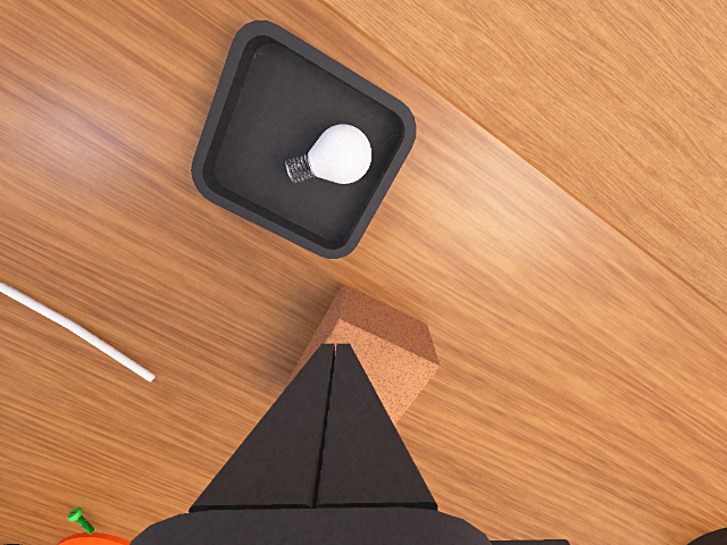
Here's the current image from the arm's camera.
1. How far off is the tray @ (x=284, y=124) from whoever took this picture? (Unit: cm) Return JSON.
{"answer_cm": 17.4}
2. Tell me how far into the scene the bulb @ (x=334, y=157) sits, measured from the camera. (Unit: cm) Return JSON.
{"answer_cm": 15.4}
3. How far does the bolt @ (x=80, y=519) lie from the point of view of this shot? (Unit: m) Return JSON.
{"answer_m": 0.289}
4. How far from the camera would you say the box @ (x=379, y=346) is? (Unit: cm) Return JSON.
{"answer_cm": 17.7}
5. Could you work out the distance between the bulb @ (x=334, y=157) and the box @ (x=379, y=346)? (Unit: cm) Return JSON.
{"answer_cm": 9.5}
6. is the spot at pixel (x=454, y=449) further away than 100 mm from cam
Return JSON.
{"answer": true}
